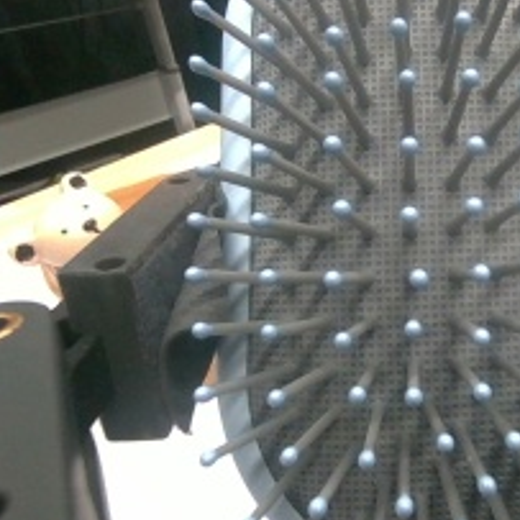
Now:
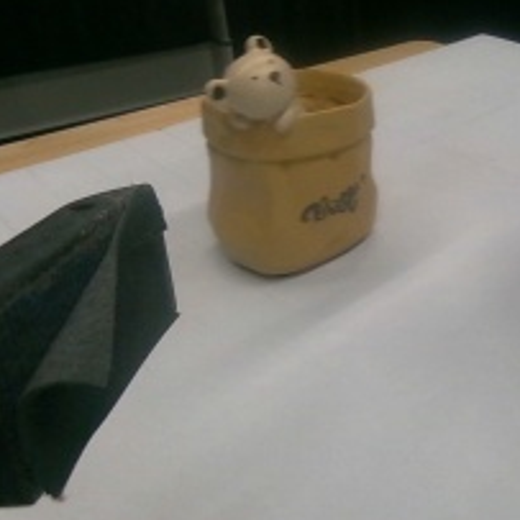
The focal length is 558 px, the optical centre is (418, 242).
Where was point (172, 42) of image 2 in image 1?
[118, 74]
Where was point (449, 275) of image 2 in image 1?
hidden
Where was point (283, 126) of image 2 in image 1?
hidden
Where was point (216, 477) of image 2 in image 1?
out of view
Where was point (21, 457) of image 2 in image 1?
on the gripper
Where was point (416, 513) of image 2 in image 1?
out of view
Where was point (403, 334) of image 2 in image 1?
hidden
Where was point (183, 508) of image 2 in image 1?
out of view
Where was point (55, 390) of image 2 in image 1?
on the gripper
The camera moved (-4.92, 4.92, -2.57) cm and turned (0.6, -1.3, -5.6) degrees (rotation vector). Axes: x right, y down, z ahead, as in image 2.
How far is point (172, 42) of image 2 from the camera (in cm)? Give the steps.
Same point in image 1: (118, 74)
Lens distortion: small
With the camera's turn undone = (118, 74) rotated by (-0.6, 1.3, 5.6) degrees = (152, 55)
Disparity in x = 152 - 172 = -20 px
Pixels from centre = 152 - 418 = -266 px
Depth = (focal length × move right - pixels from centre × move ahead) / disparity = (558 × (-4.92) - (-266) × (-2.57)) / (-20) = (-2745.36 - 683.62) / (-20) = -3428.98 / (-20) = 171.4 cm
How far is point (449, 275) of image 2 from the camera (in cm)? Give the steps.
Same point in image 1: hidden, so can't triangulate
Depth ≈ 27.0 cm
